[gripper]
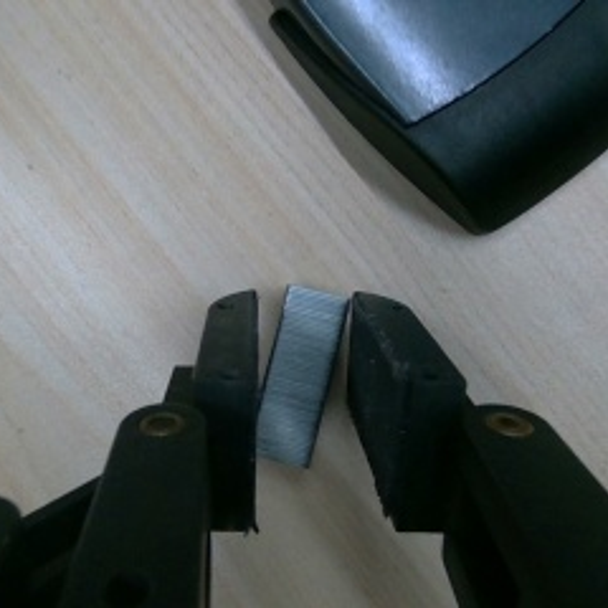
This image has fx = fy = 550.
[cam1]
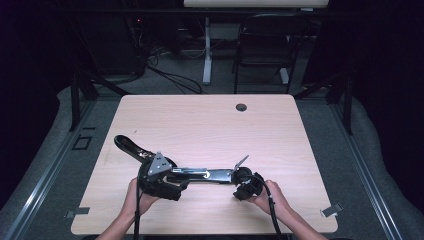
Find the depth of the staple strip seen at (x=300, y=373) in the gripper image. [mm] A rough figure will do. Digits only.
94
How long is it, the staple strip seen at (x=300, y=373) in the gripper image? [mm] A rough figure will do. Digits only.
30
